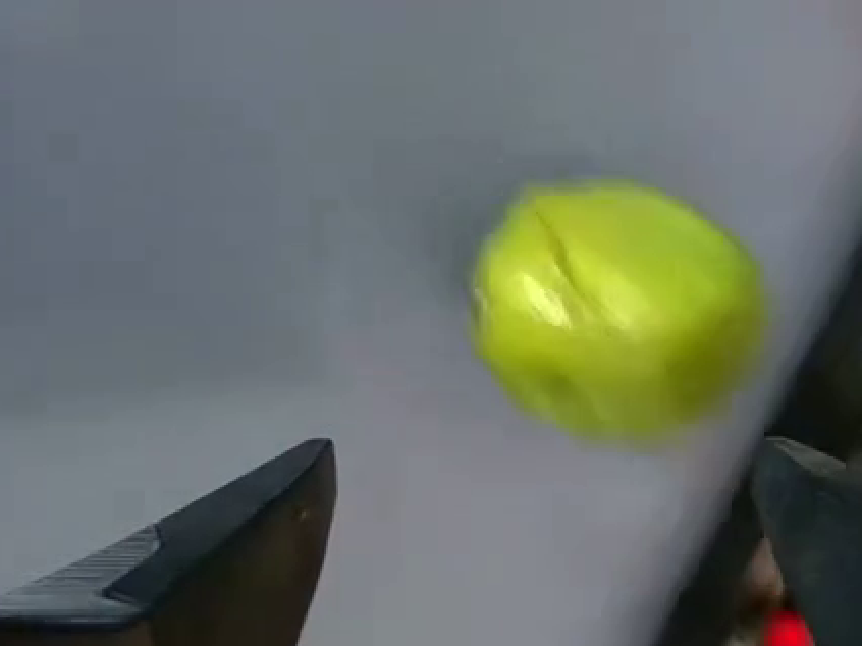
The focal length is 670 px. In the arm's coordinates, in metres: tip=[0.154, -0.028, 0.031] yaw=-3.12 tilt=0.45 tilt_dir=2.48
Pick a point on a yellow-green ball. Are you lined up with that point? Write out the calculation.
Yellow-green ball: at (616, 306)
Spot straight below the gripper: (509, 390)
Error right in the picture: about 0.016 m
Error up in the picture: about 0.021 m
Picture right, in the arm's axes = (cos(yaw), sin(yaw)) = (cos(-3.12), sin(-3.12)) = (-1.000, -0.022)
Picture up, in the arm's axes = (-sin(yaw), cos(yaw)) = (0.022, -1.000)
Move = error right * picture right + error up * picture up = 0.016 * (-1.000, -0.022) + 0.021 * (0.022, -1.000) = (-0.016, -0.021) m
Target = tip + move = (0.154, -0.028) + (-0.016, -0.021) = (0.138, -0.049) m
Length of the move = sqrt((-0.016)^2 + (-0.021)^2) = 0.026 m
Lined up (within 0.02 m)? 0.026 >= 0.02, so no
